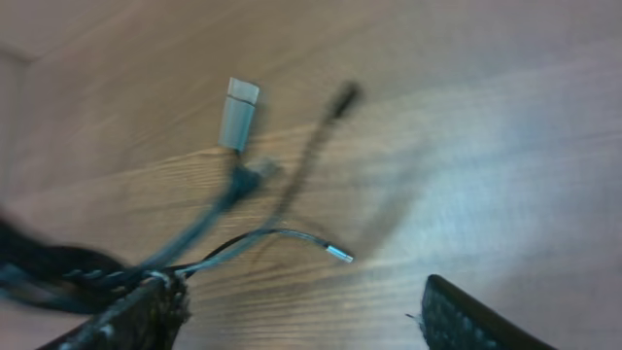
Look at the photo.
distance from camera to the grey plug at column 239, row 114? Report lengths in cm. It's roughly 44.4 centimetres from the lens.
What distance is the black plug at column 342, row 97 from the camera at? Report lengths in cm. About 36.9 centimetres from the camera.
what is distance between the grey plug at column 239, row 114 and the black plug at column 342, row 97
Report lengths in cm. I get 15.6 centimetres.
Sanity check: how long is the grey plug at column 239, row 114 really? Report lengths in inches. It measures roughly 3.8 inches.
